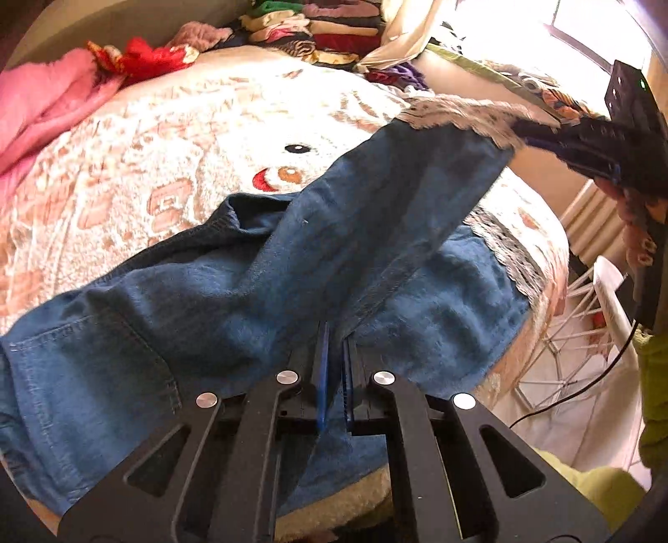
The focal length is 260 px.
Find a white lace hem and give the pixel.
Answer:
(451,113)

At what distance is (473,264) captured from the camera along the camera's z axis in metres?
0.202

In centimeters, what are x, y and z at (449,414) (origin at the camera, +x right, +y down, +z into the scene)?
(3.5, 4.5, 6.2)

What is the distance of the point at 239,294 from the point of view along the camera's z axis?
12.6cm

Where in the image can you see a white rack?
[584,334]

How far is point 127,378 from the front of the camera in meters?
0.104

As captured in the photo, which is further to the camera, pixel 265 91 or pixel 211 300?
pixel 265 91

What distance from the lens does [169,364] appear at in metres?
0.112

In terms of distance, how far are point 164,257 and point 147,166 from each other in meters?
0.164

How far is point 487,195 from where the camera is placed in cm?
30.3

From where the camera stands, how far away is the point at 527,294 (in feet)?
0.672

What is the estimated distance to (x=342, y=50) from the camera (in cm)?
126.2

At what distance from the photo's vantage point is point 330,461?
113 millimetres

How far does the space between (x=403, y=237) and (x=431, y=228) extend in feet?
0.067

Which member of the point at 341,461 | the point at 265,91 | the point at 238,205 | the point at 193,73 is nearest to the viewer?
the point at 341,461

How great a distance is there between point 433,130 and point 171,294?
225mm

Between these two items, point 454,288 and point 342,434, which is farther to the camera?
point 454,288

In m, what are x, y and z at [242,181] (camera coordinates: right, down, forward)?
(-0.086, -0.080, 0.224)
